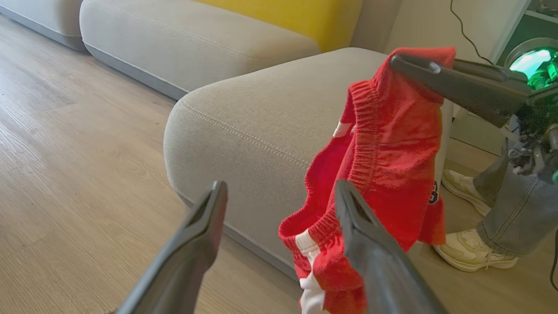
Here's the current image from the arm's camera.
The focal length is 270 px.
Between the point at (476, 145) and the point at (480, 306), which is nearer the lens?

The point at (480, 306).

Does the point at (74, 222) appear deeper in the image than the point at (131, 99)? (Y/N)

N.

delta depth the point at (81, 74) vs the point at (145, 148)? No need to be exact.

0.4 metres.

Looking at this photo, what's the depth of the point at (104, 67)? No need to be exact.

1.4 metres.

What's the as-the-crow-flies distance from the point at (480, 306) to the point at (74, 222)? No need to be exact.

1.1 metres.

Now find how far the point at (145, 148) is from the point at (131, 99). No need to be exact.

0.4 metres.

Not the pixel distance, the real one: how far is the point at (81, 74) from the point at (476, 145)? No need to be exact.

2.1 metres.

